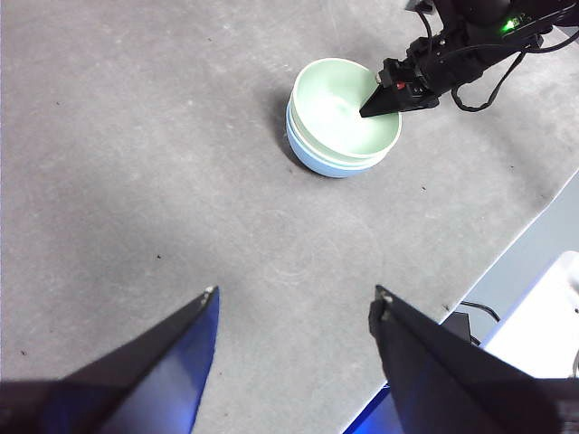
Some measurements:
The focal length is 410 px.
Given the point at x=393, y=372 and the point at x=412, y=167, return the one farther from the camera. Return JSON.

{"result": "point at x=412, y=167"}

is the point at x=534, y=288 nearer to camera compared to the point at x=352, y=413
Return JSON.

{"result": false}

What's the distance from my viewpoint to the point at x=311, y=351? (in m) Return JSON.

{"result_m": 0.431}

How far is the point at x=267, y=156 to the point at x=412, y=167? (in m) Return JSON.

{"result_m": 0.205}

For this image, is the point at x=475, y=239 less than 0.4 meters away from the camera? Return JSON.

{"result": false}

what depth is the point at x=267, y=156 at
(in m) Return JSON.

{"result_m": 0.531}

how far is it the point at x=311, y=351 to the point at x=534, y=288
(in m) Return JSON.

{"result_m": 0.294}

